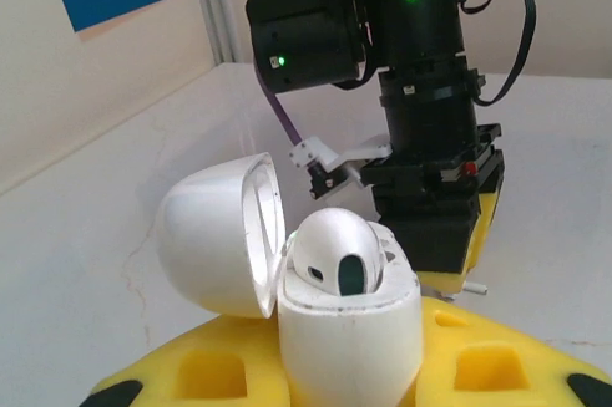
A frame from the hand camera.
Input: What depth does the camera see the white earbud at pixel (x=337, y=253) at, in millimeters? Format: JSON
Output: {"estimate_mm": 66}
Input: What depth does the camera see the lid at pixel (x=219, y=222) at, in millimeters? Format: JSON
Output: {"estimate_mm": 63}
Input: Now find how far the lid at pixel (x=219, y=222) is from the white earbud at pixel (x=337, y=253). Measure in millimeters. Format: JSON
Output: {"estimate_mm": 16}
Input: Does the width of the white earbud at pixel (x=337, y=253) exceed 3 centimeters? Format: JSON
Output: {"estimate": false}
